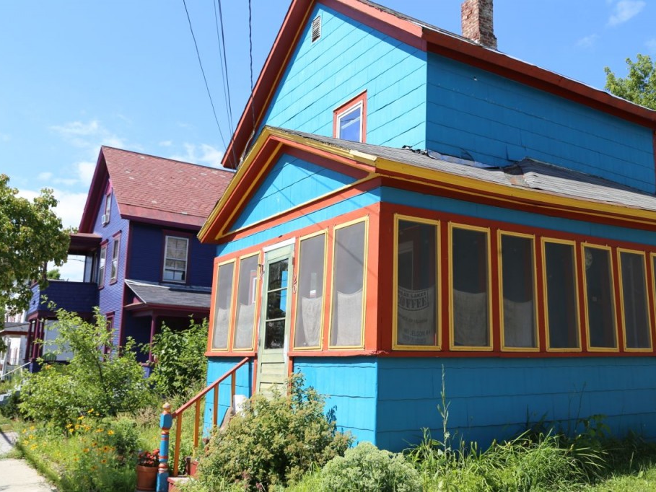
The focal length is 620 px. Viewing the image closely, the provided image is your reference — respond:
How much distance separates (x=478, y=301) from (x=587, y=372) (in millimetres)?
2300

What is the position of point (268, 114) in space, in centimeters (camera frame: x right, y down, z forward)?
(-160, -353, 1662)

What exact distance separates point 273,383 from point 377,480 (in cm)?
347

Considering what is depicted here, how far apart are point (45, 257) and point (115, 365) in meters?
7.34

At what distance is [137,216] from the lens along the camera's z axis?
71.9 feet

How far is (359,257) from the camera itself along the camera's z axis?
25.0 feet

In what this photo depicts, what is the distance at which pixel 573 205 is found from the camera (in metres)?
8.67

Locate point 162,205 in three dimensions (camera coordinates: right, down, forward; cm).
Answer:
(-619, -149, 2322)

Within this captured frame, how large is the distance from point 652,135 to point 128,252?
16690mm

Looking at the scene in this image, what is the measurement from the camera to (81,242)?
1026 inches

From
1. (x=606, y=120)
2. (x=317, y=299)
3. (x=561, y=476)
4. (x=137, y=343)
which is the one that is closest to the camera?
(x=561, y=476)

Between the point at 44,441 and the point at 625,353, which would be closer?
the point at 625,353

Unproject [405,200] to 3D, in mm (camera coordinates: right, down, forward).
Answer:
(956, -562, 7585)

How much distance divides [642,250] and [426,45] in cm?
505

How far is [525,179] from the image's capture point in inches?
374

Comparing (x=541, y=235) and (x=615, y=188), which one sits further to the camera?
(x=615, y=188)

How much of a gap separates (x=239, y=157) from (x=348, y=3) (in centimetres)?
625

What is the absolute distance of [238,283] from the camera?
10.8 m

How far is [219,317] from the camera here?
11.4 meters

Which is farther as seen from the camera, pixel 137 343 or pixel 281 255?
pixel 137 343

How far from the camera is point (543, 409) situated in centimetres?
833

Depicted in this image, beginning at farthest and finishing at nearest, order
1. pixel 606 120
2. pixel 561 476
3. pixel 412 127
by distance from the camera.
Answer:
pixel 606 120, pixel 412 127, pixel 561 476

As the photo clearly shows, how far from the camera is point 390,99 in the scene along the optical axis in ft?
38.6
